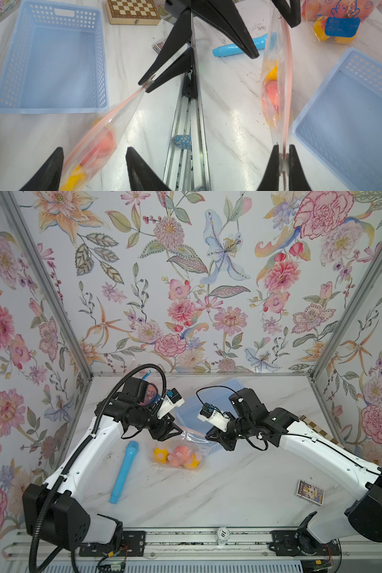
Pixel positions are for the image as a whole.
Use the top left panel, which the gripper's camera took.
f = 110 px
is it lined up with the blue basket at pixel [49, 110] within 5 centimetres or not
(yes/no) No
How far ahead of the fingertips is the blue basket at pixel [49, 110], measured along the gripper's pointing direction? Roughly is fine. The blue basket at pixel [49, 110]: 13 centimetres.
